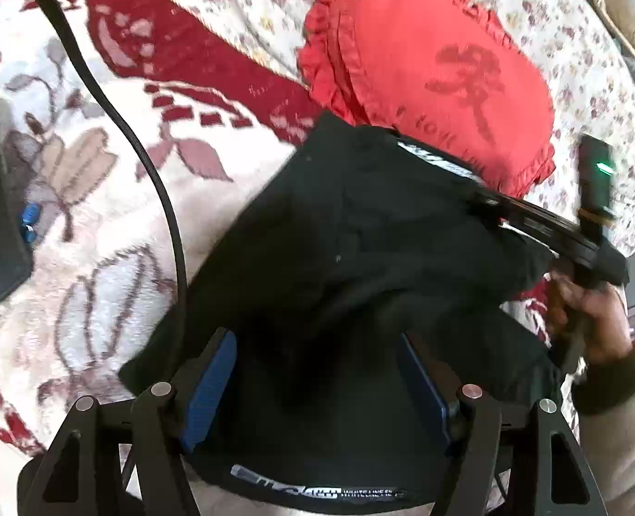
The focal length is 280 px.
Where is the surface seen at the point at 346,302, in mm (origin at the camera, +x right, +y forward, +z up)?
(17, 169, -27)

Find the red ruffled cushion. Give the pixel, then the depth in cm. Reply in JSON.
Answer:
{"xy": [438, 71], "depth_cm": 24.5}

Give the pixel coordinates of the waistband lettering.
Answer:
(341, 492)

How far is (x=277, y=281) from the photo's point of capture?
0.524 feet

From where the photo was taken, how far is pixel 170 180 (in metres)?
0.17

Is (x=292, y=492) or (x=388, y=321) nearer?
(x=292, y=492)

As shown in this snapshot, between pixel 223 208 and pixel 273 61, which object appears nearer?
pixel 223 208

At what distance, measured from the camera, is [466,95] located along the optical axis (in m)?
0.26

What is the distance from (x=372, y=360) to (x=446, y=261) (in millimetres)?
102

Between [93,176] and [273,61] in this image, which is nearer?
[93,176]

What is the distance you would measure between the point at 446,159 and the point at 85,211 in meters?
0.31

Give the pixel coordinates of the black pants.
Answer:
(355,260)

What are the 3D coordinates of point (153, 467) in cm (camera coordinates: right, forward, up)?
(-3.7, 4.2, -4.7)

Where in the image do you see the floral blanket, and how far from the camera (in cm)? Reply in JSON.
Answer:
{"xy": [102, 205], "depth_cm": 14.5}

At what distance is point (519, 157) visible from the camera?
302mm

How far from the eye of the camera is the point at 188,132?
20.0 cm

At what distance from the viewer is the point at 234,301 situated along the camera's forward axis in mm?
150

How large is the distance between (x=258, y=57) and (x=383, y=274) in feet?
1.04

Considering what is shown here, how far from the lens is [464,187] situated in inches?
9.42

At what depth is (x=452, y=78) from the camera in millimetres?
248

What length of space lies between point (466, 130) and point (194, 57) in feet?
1.04
